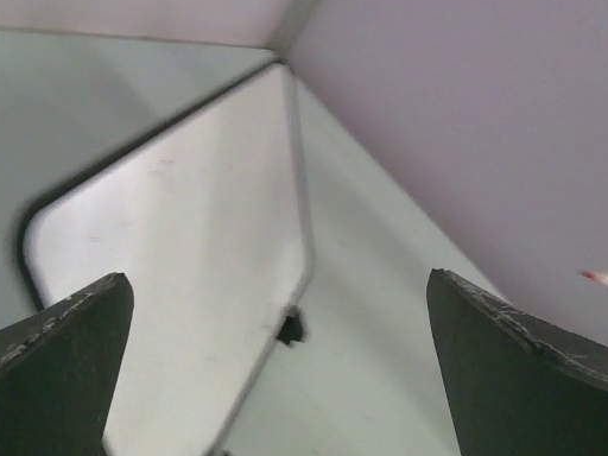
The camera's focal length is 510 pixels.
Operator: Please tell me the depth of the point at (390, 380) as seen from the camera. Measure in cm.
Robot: 50.2
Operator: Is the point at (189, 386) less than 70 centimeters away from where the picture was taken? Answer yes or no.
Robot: yes
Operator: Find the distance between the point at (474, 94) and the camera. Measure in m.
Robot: 0.758
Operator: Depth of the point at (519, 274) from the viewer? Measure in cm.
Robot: 78.5
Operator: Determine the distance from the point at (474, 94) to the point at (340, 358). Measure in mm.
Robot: 474
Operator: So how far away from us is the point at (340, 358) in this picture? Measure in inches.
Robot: 19.0
